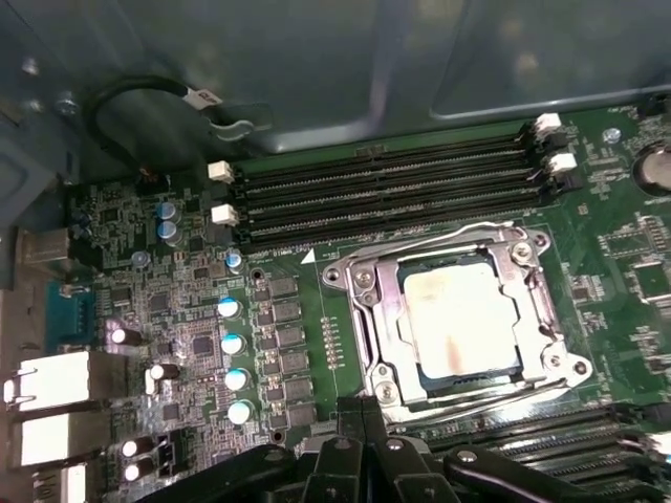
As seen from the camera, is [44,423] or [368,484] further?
[44,423]

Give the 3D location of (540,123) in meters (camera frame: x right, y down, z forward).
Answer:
(0.092, -0.059, 0.184)

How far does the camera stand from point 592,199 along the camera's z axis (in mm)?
192

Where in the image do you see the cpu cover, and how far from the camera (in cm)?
[382, 321], 17.0 cm

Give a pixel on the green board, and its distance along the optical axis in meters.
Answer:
(309, 346), 0.172 meters

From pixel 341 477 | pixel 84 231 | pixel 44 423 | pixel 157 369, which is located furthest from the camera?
pixel 84 231

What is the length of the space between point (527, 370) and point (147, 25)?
0.593 ft

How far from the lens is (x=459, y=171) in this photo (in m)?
0.192

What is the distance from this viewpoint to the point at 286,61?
148mm

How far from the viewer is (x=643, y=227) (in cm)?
18.9

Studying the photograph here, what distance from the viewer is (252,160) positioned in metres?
0.195

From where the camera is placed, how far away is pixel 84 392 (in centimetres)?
13.9

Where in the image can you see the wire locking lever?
(510,398)

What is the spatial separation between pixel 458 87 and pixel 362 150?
0.163ft

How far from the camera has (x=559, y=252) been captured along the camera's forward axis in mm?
185

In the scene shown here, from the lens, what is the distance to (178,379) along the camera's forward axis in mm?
168

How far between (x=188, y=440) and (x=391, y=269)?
0.106 metres

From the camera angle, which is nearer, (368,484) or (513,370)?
(368,484)

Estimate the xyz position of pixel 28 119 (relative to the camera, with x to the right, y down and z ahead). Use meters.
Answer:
(-0.096, -0.043, 0.129)

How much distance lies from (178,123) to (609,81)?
0.192m
